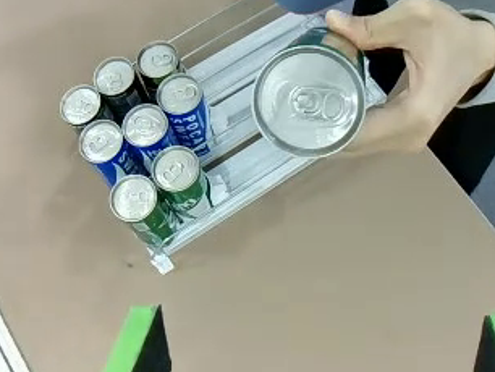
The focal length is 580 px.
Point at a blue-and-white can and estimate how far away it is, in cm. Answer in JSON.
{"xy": [178, 94], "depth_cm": 63.6}
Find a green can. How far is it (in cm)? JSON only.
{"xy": [178, 175], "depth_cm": 60.2}
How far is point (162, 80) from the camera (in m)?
0.668
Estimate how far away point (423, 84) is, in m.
0.397
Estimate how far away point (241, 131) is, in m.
0.769
